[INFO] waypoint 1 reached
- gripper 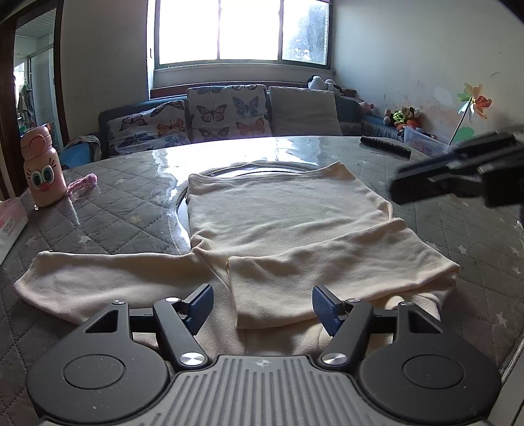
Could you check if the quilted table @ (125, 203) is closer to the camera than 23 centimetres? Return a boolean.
false
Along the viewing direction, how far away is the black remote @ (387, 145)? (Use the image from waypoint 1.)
Its depth is about 63.6 centimetres.
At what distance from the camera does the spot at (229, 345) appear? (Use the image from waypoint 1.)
I'd say 15.4 centimetres.
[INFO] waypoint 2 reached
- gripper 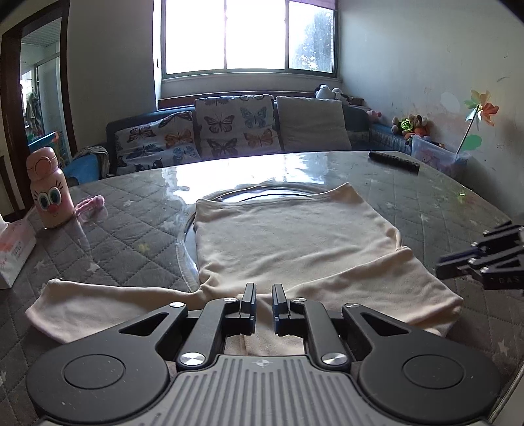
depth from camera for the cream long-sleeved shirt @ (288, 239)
Maybe 32.7 centimetres.
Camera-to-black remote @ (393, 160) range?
Roughly 63.3 centimetres.
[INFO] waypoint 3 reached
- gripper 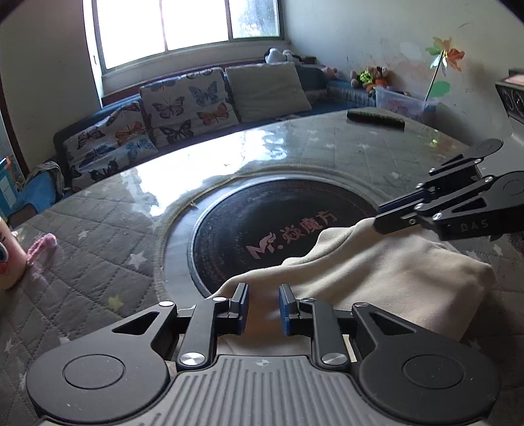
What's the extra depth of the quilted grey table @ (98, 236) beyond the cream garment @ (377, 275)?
The quilted grey table @ (98, 236) sits 10.6 centimetres further back.
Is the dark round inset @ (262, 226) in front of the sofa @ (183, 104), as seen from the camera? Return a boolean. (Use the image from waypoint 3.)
true
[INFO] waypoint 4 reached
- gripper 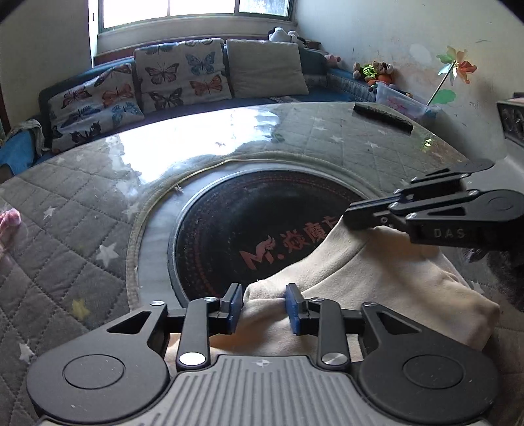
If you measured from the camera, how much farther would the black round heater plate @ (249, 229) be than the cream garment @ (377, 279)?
Just about 6.4 centimetres.
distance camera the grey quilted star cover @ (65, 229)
Estimated at 20.6 centimetres.
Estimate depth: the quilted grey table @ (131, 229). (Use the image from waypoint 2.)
Depth: 34.2 centimetres.
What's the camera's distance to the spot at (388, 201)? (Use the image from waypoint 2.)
Approximately 42.9 centimetres.
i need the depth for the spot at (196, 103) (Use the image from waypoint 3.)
Close to 147.1 centimetres.
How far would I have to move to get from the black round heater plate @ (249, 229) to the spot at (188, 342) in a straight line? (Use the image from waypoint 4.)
It comes to 17.0 centimetres.
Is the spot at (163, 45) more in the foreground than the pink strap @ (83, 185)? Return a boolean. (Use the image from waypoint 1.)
false
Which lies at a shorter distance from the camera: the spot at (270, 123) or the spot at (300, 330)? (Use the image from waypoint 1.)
The spot at (300, 330) is nearer the lens.
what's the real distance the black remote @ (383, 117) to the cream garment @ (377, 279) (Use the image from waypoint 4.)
Best guess: 52.0 centimetres.
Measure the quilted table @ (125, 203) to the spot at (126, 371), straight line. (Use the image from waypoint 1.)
roughly 34.6 centimetres
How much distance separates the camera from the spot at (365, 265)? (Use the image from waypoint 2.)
The depth is 25.5 centimetres.
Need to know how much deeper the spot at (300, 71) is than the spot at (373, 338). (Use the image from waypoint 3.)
Roughly 171.8 centimetres.
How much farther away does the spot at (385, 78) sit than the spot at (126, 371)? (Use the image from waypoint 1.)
The spot at (385, 78) is farther by 175.0 centimetres.
